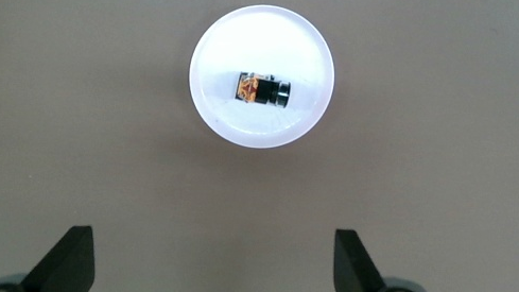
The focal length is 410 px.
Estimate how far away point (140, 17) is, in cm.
52.5
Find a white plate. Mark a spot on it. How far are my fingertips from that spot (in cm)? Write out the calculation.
Where the fingertips would meet: pixel (217, 239), depth: about 16.4 cm
White plate: pixel (261, 39), depth: about 52.5 cm
Ahead = object depth - fingertip depth = 52.5 - 16.4 = 36.1 cm
Right of the fingertips: about 3.2 cm
Down from the fingertips: about -12.4 cm
Straight-line distance = sqrt(ahead^2 + right^2 + down^2) = sqrt(36.1^2 + 3.2^2 + (-12.4)^2) = 38.3 cm
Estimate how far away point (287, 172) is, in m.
0.57
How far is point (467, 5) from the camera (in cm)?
52.7
